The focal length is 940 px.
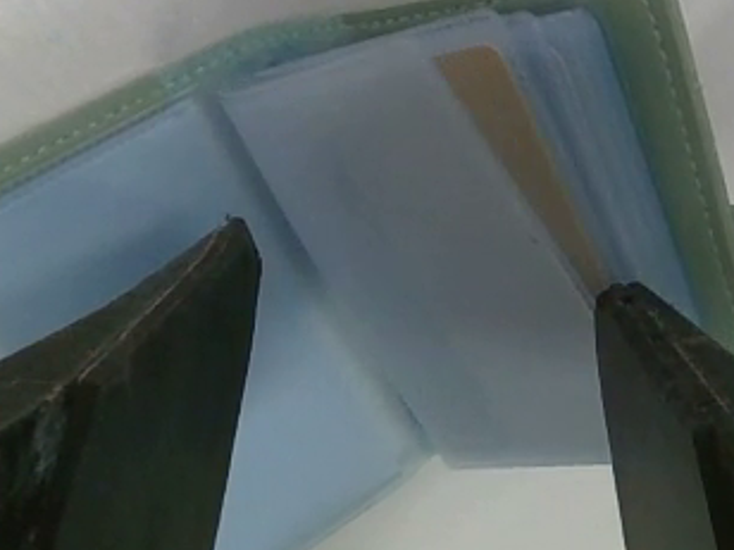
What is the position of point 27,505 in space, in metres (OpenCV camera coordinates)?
(-0.027, 0.018, 0.079)

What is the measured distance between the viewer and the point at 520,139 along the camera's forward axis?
13.9 centimetres

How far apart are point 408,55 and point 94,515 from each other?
0.261ft

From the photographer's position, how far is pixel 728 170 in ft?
0.727

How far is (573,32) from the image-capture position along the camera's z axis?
0.411ft

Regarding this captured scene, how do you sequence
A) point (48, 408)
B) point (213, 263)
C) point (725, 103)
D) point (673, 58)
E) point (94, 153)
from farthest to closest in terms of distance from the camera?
point (725, 103) > point (94, 153) > point (213, 263) > point (673, 58) > point (48, 408)

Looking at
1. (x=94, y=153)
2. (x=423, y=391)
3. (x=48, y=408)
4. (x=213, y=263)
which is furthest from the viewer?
(x=423, y=391)

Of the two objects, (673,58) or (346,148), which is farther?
(346,148)

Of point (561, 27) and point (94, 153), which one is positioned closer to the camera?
point (561, 27)

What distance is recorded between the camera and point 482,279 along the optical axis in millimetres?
163

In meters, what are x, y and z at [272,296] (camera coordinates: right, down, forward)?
(-0.018, 0.004, 0.185)

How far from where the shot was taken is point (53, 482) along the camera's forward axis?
3.32 inches

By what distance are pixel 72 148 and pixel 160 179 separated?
16mm

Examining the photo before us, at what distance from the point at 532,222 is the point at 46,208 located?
84 mm

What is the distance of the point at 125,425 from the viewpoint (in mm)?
100

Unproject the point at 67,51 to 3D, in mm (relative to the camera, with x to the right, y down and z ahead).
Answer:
(-51, -38, 162)

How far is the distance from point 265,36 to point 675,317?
0.093 metres

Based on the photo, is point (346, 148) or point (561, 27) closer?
point (561, 27)

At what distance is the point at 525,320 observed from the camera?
165 millimetres

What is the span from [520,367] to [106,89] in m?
0.090

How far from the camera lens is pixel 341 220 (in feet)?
0.555

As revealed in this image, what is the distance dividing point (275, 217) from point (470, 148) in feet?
0.165

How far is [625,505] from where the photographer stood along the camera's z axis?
0.427 feet
